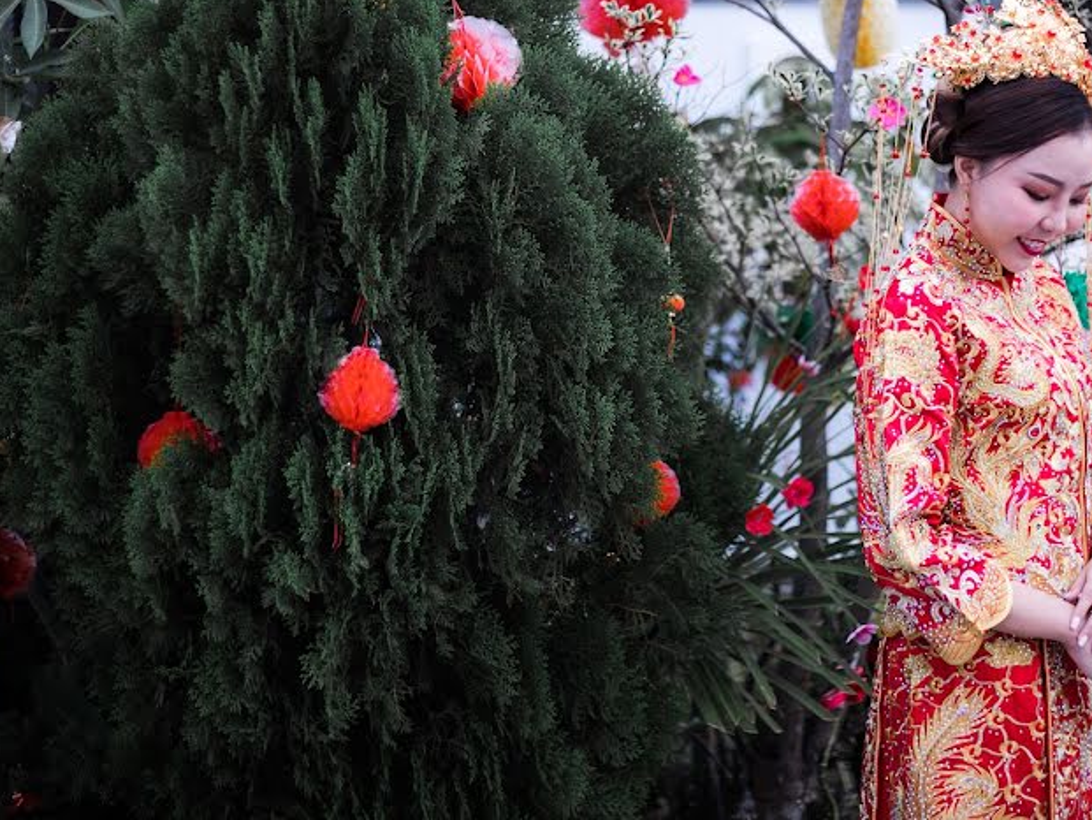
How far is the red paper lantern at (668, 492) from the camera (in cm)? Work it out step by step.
Edges: (662, 460), (662, 517)
Real span ≈ 9.6 cm
Span in pixels = 517 - 460 = 57 px
Focal length ≈ 1460 px
Depth = focal length * real span / span in pixels = 1460 * 9.6 / 57 = 245.9 cm
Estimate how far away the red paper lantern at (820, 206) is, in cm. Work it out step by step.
Edges: (848, 180), (800, 229)
Real span ≈ 14.5 cm
Span in pixels = sqrt((848 - 800)^2 + (229 - 180)^2) = 69 px
Depth = focal length * real span / span in pixels = 1460 * 14.5 / 69 = 306.8 cm
